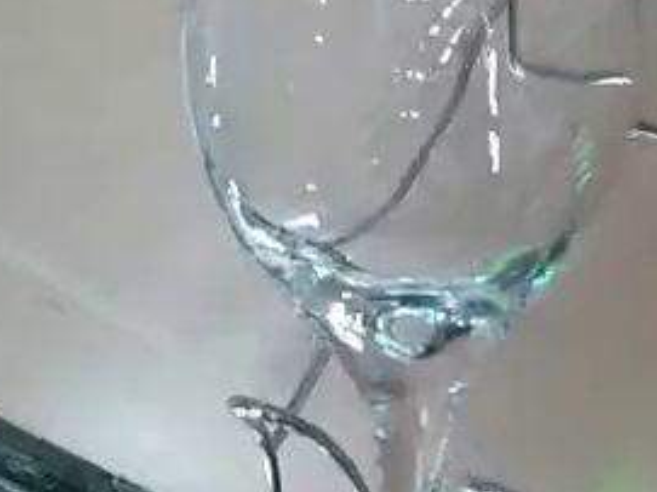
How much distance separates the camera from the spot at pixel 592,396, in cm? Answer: 69.9 cm.
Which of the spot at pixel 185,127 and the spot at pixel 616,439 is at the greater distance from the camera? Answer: The spot at pixel 616,439.
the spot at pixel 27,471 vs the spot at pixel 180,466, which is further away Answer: The spot at pixel 27,471.
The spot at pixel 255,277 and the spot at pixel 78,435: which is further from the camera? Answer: The spot at pixel 78,435.
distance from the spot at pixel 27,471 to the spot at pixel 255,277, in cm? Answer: 451.5 cm.
